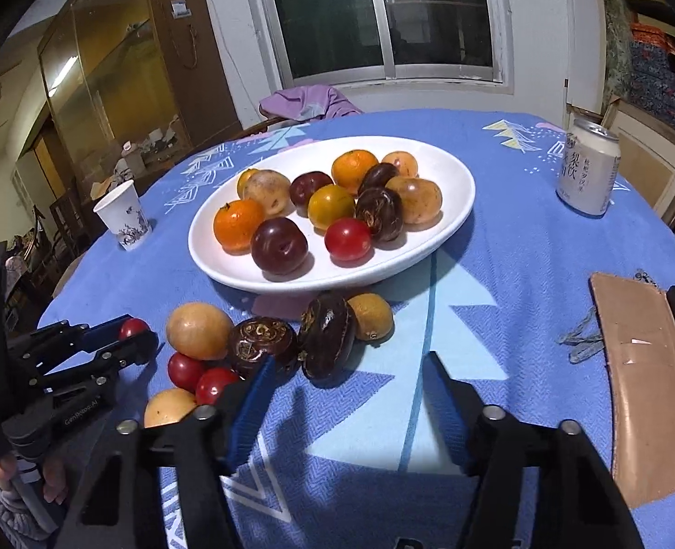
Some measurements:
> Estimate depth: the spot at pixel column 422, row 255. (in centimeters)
16.3
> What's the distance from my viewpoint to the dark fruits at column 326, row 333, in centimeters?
13.3
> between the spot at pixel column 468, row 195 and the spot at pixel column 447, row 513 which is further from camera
spot at pixel column 468, row 195
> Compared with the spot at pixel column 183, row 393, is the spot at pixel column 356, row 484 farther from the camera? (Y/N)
N.
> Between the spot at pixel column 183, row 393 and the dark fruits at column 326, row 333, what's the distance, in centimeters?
9.1
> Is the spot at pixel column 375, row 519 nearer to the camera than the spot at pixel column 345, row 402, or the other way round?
spot at pixel column 375, row 519
